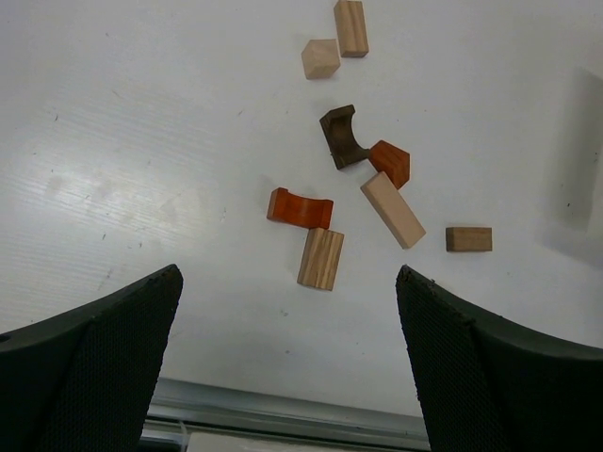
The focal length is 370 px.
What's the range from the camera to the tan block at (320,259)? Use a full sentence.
From the lens, the tan block at (320,259) is about 36.9 cm away.

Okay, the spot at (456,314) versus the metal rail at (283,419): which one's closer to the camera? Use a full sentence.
Of the spot at (456,314) and the metal rail at (283,419), nearest the camera position is the spot at (456,314).

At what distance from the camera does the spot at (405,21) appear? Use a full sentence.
Measured from the camera, the spot at (405,21) is 45.1 cm away.

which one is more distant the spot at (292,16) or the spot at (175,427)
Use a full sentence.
Comparing the spot at (292,16) with the spot at (175,427), the object at greater depth is the spot at (292,16).

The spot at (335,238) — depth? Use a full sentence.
Along the camera's viewing axis, the spot at (335,238) is 37.4 cm out.

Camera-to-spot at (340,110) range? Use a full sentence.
Seen from the camera, the spot at (340,110) lies at a depth of 38.4 cm.

